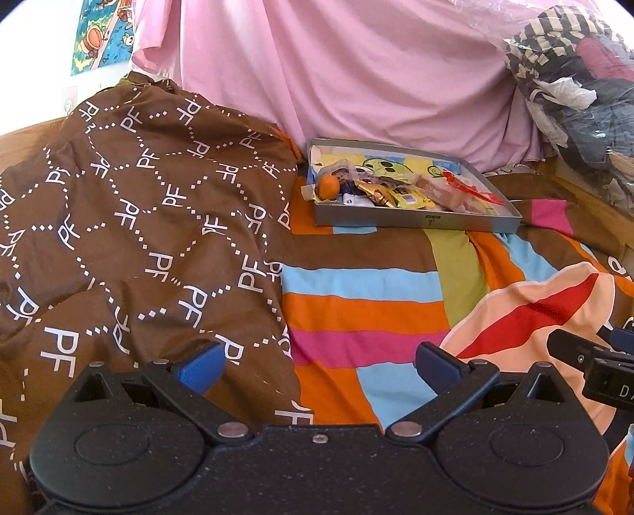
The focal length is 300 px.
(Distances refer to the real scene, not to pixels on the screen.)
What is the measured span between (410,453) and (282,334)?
21.8cm

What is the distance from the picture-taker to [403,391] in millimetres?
238

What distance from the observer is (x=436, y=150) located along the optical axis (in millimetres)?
573

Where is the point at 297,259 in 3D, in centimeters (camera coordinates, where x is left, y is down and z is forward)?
(2.7, -1.7, 35.9)

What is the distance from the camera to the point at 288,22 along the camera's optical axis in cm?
41.9

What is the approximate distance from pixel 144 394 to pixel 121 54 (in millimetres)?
765

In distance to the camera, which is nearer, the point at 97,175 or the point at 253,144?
the point at 97,175

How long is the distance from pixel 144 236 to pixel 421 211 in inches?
13.38

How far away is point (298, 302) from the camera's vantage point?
302mm

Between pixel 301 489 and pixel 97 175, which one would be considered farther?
pixel 97 175

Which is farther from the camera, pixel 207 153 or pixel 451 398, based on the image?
pixel 207 153

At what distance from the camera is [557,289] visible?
1.064 feet

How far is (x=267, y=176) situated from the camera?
0.369 meters

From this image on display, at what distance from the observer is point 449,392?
0.246ft

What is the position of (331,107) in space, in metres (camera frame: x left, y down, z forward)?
(-0.022, -0.321, 0.510)

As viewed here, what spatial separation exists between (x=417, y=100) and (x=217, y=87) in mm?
399

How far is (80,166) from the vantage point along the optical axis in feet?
0.756

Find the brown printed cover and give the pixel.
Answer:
[139, 238]
